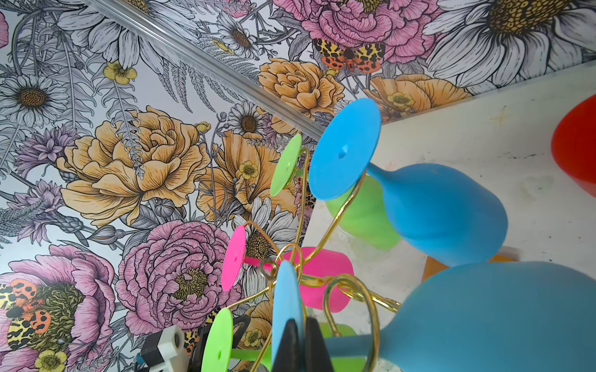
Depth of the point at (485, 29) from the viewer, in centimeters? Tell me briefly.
37.5 centimetres from the camera.

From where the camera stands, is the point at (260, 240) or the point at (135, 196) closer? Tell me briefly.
Going with the point at (135, 196).

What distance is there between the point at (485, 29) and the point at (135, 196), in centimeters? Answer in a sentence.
It's about 83.3 centimetres.

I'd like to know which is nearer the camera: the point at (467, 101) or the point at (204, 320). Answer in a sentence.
I'd say the point at (467, 101).

